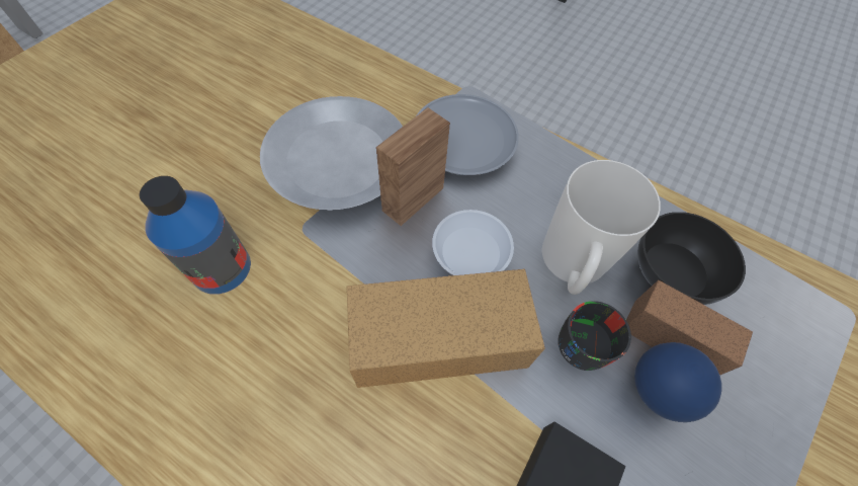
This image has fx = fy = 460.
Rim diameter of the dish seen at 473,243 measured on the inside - 79 millimeters
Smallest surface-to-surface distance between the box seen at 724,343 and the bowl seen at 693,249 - 4 millimeters
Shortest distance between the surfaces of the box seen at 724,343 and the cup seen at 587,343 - 16 millimeters
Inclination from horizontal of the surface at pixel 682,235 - 54 deg
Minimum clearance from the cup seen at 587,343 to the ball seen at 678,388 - 15 millimeters
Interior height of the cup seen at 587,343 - 36 millimeters
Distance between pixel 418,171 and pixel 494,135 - 165 millimeters
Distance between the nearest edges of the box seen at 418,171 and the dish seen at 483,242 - 36 millimeters
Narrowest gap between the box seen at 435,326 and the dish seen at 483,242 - 11 millimeters
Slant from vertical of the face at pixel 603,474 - 90 deg
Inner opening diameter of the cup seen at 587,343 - 52 millimeters
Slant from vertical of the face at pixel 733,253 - 7 deg
